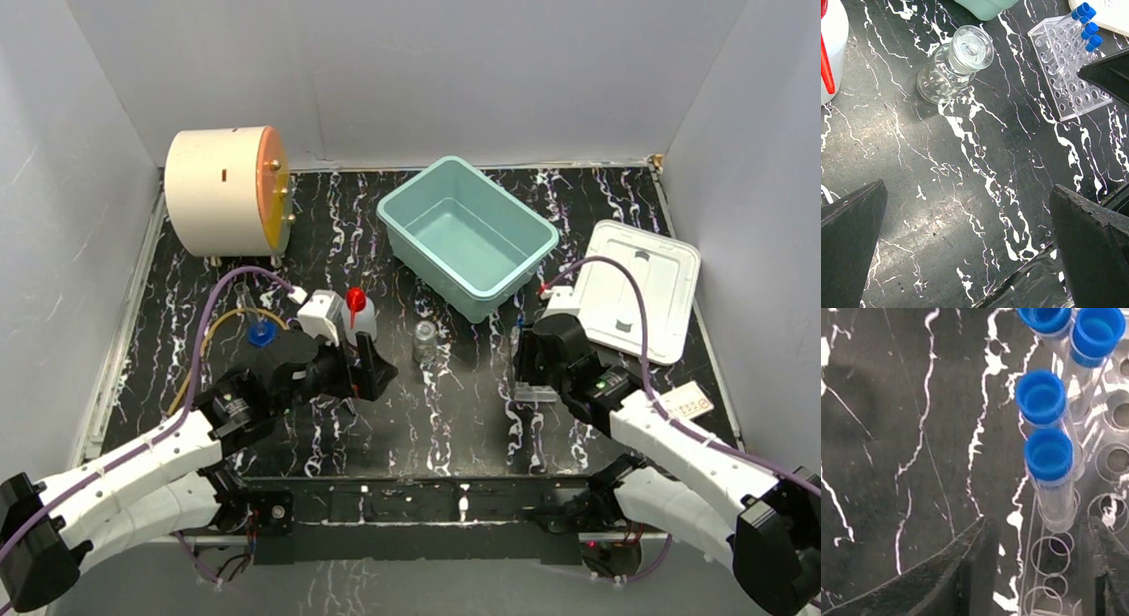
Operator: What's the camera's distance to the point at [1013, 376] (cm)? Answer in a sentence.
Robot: Relative to the camera, the point at [1013, 376] sits at a depth of 21.1 cm.
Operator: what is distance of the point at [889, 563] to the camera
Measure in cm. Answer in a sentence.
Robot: The photo places the point at [889, 563] at a depth of 23.2 cm.
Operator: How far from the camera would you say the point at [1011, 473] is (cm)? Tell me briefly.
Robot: The depth of the point at [1011, 473] is 21.2 cm.
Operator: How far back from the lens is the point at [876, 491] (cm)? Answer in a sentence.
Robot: From the viewpoint of this photo, the point at [876, 491] is 23.3 cm away.
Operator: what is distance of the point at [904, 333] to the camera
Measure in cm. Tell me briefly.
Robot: The depth of the point at [904, 333] is 22.7 cm.
